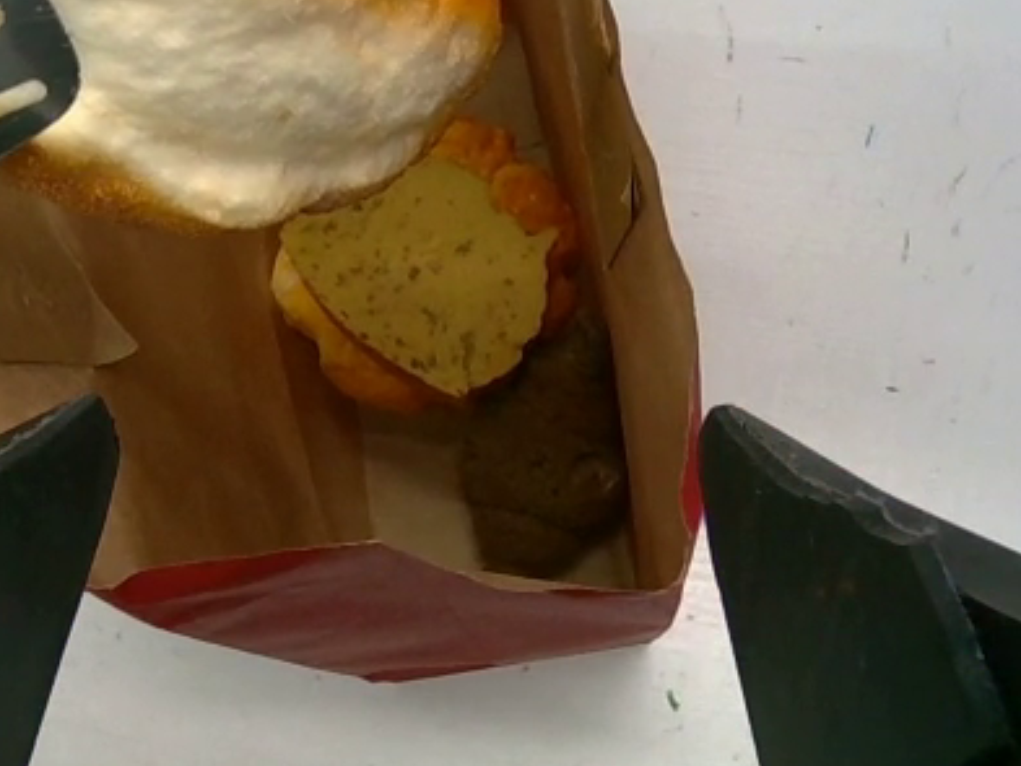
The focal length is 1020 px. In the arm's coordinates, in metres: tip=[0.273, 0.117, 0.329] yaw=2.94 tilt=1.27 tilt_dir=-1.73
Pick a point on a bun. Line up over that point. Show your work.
Bun: pixel (279, 9)
Spot straight below the gripper: (543, 621)
Offset right in the picture ≈ -0.023 m
Offset up in the picture ≈ 0.078 m
Picture right, in the arm's axes = (cos(yaw), sin(yaw)) = (cos(2.94), sin(2.94)) = (-0.980, 0.200)
Picture up, in the arm's axes = (-sin(yaw), cos(yaw)) = (-0.200, -0.980)
Move = offset right · picture right + offset up · picture up = -0.023 · (-0.980, 0.200) + 0.078 · (-0.200, -0.980) = (0.007, -0.081) m
Target = tip + move = (0.273, 0.117) + (0.007, -0.081) = (0.280, 0.036) m
Distance to move = √(0.007² + (-0.081)²) = 0.081 m
Lined up before the move (within 0.02 m)? 0.081 ≥ 0.02, so no
